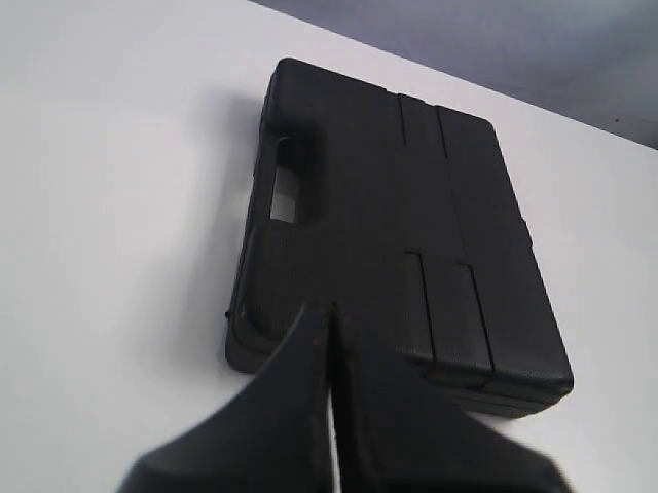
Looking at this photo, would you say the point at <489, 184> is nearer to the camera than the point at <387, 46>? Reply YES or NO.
YES
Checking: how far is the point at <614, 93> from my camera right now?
99.2 centimetres
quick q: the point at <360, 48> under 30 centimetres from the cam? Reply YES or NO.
NO
